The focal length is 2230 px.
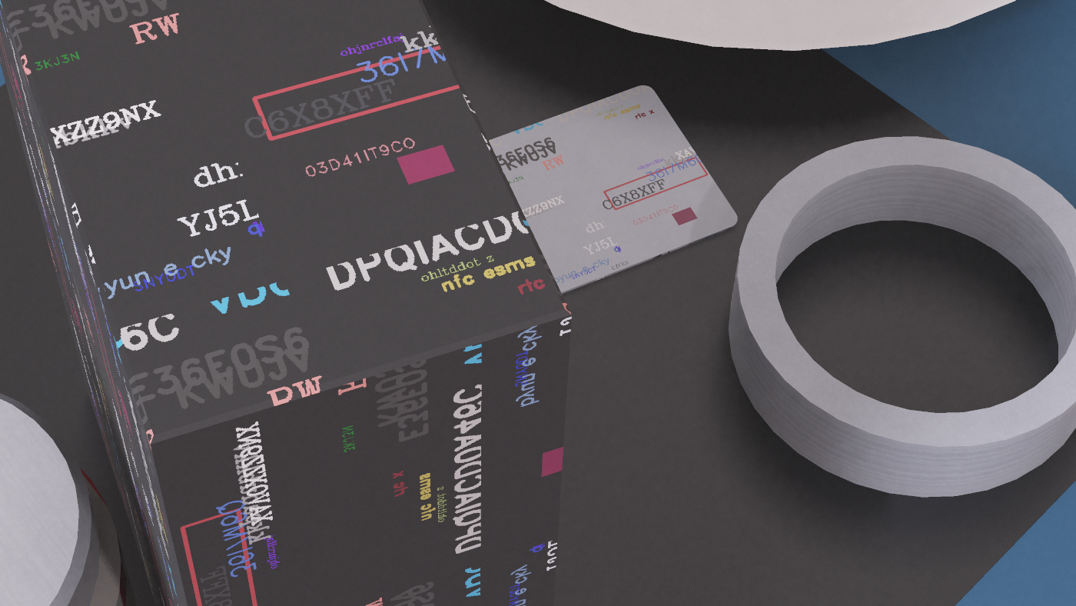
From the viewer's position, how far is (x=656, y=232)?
59.3cm

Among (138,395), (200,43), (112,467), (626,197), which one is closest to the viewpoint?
(138,395)

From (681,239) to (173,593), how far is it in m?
0.232

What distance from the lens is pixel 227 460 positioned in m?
0.321

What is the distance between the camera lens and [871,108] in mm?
620

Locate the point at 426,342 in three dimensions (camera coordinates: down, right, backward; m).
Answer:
(0.006, -0.016, -0.320)

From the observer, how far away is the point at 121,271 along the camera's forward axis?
32.6cm

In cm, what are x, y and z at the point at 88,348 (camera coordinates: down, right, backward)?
(0.9, -9.2, -45.4)

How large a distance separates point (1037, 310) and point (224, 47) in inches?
11.65

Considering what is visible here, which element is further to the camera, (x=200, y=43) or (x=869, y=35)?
(x=869, y=35)

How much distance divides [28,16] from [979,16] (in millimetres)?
357

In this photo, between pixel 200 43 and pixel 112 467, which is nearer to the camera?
pixel 200 43

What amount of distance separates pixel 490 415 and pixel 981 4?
0.321 meters

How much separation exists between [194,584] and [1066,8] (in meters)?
0.384

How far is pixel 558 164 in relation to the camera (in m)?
0.605

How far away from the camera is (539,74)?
0.624 m

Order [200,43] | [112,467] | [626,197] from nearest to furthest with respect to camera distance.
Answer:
[200,43] < [112,467] < [626,197]

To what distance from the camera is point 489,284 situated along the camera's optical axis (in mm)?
327

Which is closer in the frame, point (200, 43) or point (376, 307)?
point (376, 307)

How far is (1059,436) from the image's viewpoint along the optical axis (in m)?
0.550

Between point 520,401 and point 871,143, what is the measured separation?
26.5cm

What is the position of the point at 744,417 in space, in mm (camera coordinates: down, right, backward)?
(29, 52, -561)

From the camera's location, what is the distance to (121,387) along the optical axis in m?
0.351
